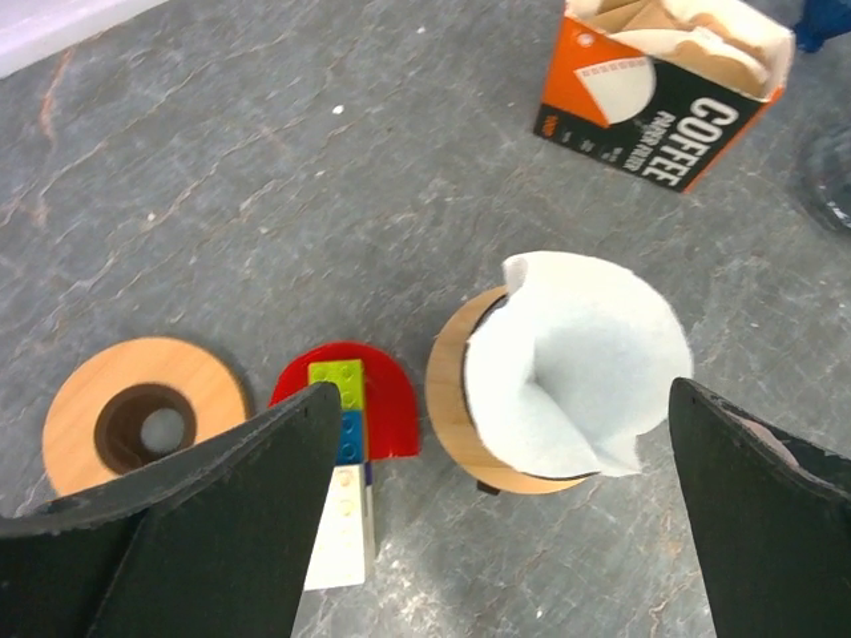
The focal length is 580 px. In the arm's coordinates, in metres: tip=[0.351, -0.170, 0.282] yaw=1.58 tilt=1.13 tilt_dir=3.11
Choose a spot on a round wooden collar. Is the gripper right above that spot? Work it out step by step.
Round wooden collar: at (153, 372)
Where the gripper would land: (482, 418)
Offset right in the picture ~ -0.204 m
Offset up in the picture ~ 0.038 m
Picture right, in the arm's axes = (cos(yaw), sin(yaw)) = (cos(1.58), sin(1.58)) = (-0.009, 1.000)
Picture up, in the arm's axes = (-sin(yaw), cos(yaw)) = (-1.000, -0.009)
Move = offset right * picture right + offset up * picture up = -0.204 * (-0.009, 1.000) + 0.038 * (-1.000, -0.009) = (-0.036, -0.204) m
Target = tip + move = (0.351, -0.170) + (-0.036, -0.204) = (0.315, -0.374) m
Distance to move = sqrt((-0.036)**2 + (-0.204)**2) = 0.207 m
Lined up (within 0.02 m)? 0.207 >= 0.02, so no
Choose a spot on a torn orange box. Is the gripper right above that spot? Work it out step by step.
Torn orange box: at (662, 87)
Where the gripper would land: (482, 418)
Offset right in the picture ~ 0.116 m
Offset up in the picture ~ 0.210 m
Picture right, in the arm's axes = (cos(yaw), sin(yaw)) = (cos(1.58), sin(1.58)) = (-0.009, 1.000)
Picture up, in the arm's axes = (-sin(yaw), cos(yaw)) = (-1.000, -0.009)
Move = offset right * picture right + offset up * picture up = 0.116 * (-0.009, 1.000) + 0.210 * (-1.000, -0.009) = (-0.211, 0.114) m
Target = tip + move = (0.351, -0.170) + (-0.211, 0.114) = (0.140, -0.056) m
Distance to move = sqrt((-0.211)**2 + 0.114**2) = 0.240 m
Lined up (within 0.02 m)? 0.240 >= 0.02, so no
